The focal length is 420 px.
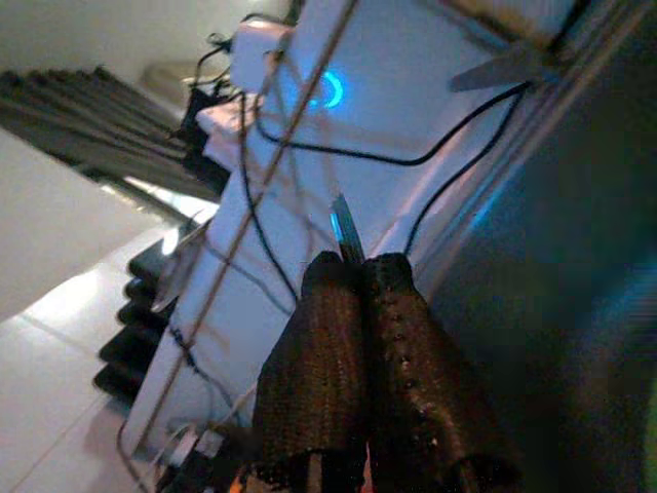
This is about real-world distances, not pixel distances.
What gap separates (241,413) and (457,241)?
1.654 feet

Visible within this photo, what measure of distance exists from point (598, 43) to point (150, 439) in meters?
0.931

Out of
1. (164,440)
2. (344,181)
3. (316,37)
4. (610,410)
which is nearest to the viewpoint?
(610,410)

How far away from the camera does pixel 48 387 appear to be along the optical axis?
2.746 feet

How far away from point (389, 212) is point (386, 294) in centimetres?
43.3

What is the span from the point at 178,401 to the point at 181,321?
0.218 metres

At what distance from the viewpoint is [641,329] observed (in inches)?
13.32

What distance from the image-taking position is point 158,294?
54.6 centimetres

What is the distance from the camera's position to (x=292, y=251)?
54.7 centimetres

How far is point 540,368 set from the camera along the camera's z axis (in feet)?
1.187

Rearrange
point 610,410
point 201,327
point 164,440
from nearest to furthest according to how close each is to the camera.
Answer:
point 610,410 < point 201,327 < point 164,440

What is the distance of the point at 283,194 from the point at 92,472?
673 millimetres

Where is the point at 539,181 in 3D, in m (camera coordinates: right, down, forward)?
(0.182, -0.052, 0.354)

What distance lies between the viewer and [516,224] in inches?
14.57

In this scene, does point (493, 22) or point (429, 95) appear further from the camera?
point (429, 95)

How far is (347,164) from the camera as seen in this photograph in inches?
19.20

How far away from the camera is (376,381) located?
64 mm

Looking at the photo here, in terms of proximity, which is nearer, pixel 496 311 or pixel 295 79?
pixel 496 311

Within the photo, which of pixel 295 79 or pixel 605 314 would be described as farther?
pixel 295 79

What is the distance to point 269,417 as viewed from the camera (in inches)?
2.29

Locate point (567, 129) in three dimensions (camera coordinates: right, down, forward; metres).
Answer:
(0.195, -0.091, 0.334)

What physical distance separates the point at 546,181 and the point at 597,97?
0.073 m

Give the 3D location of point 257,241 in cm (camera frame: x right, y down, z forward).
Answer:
(-9.6, 0.0, 54.7)
